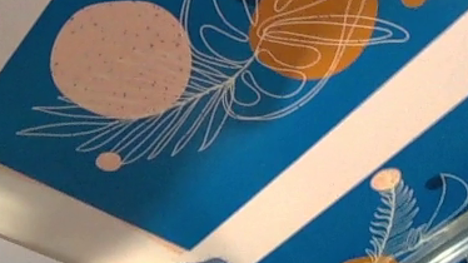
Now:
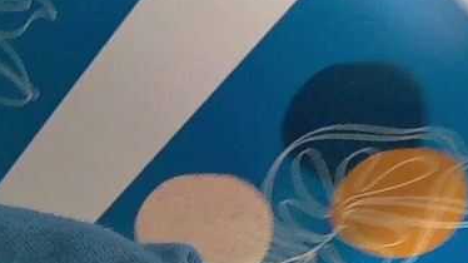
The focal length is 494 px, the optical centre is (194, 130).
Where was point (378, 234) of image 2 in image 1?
[294, 57]
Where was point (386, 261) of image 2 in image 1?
[301, 83]
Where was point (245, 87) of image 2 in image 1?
out of view
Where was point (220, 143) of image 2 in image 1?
out of view
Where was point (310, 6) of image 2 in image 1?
out of view
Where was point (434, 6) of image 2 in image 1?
out of view
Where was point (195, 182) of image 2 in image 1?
[110, 10]
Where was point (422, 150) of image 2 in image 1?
out of view
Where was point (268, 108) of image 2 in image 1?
out of view
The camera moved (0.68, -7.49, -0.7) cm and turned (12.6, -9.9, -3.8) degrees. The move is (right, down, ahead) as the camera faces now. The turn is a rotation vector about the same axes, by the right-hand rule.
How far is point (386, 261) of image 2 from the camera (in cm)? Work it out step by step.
Same point in image 1: (301, 83)
Lens distortion: small
Without the rotation = (301, 83) rotated by (-12.6, 9.9, 3.8) degrees = (395, 203)
Parallax in y = 203 - 261 = -58 px
Pixels from centre = 203 - 130 = 73 px
Depth = (focal length × move down - pixels from centre × move ahead) / parallax = (494 × (-7.49) - 73 × (-0.7)) / (-58) = (-3700.06 - (-51.1)) / (-58) = -3648.96 / (-58) = 62.9 cm
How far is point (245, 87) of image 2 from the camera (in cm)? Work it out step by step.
Same point in image 1: out of view, so can't triangulate
Depth ≈ 53.6 cm
